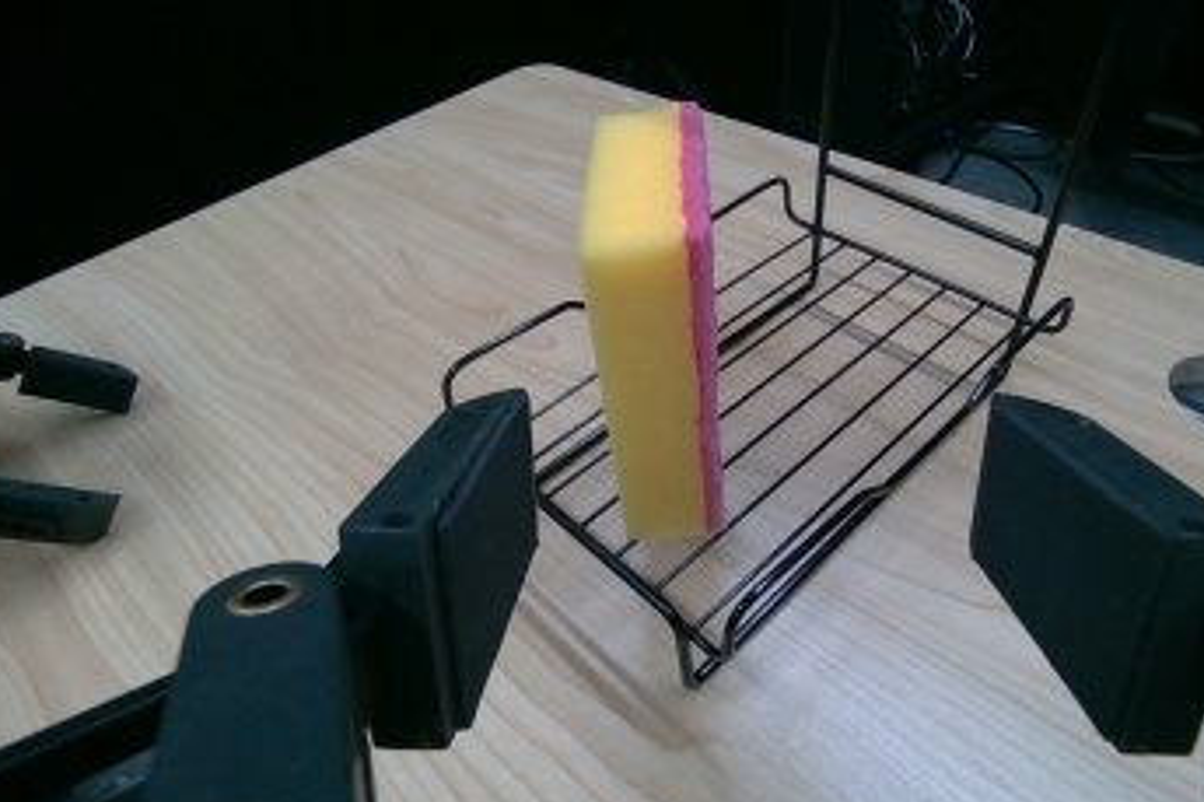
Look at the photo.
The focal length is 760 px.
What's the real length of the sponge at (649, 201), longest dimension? 12.1 cm or so.
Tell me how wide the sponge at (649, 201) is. Approximately 2.9 cm.
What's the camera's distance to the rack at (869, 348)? Estimated at 34.8 cm.
